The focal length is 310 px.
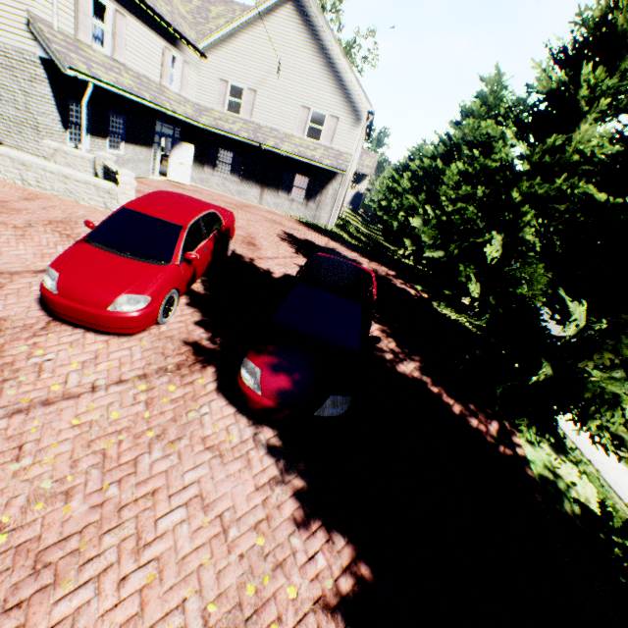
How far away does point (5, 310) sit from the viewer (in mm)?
5312

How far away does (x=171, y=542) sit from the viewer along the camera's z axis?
335 cm

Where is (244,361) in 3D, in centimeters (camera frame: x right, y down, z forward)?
(-106, 73, 480)

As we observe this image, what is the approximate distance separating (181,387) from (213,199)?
14486mm

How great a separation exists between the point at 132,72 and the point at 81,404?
15.5 meters

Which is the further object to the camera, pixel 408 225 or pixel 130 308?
pixel 408 225

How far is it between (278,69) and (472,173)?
12033 millimetres

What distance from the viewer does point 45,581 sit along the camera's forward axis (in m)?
2.86

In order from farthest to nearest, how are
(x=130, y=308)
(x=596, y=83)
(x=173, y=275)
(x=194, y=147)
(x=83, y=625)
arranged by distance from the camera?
(x=194, y=147) > (x=596, y=83) > (x=173, y=275) > (x=130, y=308) > (x=83, y=625)

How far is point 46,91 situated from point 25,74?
623 mm

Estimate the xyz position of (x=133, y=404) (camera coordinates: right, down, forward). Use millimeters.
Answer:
(-2603, 1312, 4539)

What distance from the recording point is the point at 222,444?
14.4 ft

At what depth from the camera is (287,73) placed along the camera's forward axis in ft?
57.9

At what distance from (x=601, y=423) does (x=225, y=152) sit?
25406 mm

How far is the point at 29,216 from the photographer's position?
7523 millimetres

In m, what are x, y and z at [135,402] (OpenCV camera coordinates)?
(-2.59, 1.29, 4.57)

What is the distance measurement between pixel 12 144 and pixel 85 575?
14.5 m

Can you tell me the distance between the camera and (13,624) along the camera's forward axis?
8.57ft

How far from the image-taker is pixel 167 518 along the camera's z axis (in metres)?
3.51

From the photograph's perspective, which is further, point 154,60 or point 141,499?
point 154,60

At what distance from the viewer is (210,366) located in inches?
218

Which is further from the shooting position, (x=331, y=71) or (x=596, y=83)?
(x=331, y=71)

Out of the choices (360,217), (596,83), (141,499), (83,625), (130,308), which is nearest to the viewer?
(83,625)
